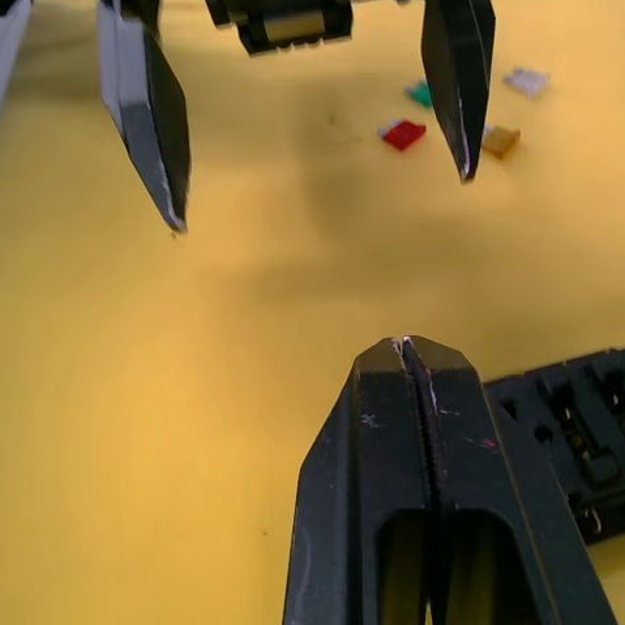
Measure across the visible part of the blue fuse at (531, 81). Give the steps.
Actual span ≈ 1.9 cm
Opposite edges: (513, 71), (545, 89)
Span in the image = sqrt((545 - 513)^2 + (89 - 71)^2) = 37 px
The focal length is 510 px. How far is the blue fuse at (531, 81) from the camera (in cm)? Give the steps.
Distance from the camera = focal length * actual span / span in the image = 510 * 1.9 / 37 = 26.2 cm
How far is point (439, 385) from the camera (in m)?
0.073
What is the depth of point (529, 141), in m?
0.231
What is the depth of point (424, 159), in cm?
22.3
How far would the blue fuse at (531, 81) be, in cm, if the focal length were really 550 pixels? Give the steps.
Distance from the camera = focal length * actual span / span in the image = 550 * 1.9 / 37 = 28.2 cm
